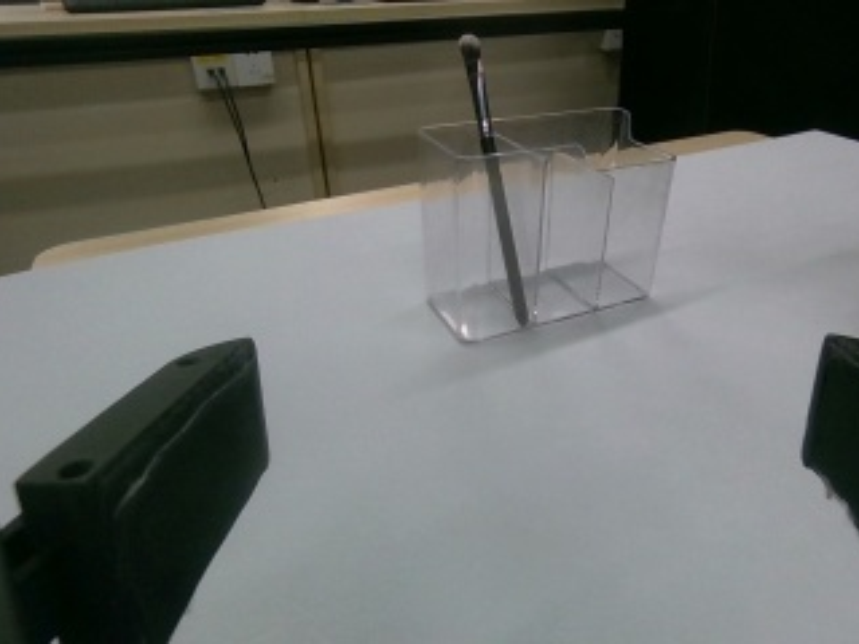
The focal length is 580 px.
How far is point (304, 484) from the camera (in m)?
0.228
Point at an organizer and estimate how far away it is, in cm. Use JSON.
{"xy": [548, 224], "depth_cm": 28.9}
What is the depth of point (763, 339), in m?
0.313
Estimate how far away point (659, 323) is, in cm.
32.7
